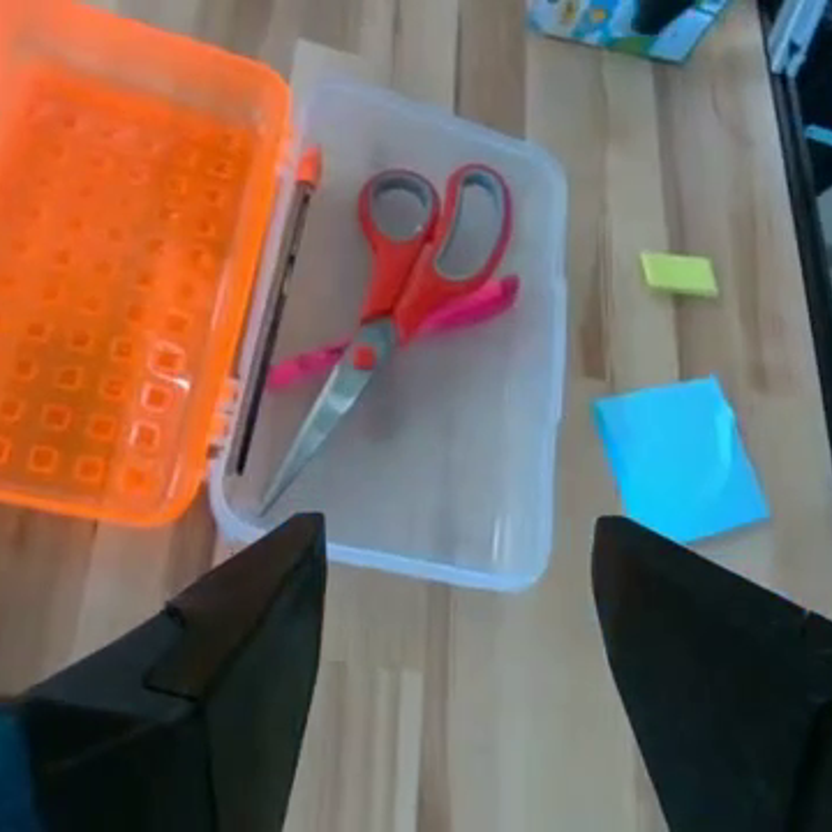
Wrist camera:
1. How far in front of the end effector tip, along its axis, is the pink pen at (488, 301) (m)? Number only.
0.256
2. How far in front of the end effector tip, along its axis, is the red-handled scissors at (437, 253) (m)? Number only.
0.251
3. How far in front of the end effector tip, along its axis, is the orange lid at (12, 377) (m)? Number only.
0.183
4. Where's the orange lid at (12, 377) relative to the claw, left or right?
left
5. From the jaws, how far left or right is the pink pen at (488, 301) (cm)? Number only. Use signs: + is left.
-2.8
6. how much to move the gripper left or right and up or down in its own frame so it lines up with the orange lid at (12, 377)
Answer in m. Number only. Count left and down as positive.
(0.164, 0.027)
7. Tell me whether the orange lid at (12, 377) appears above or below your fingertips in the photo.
above
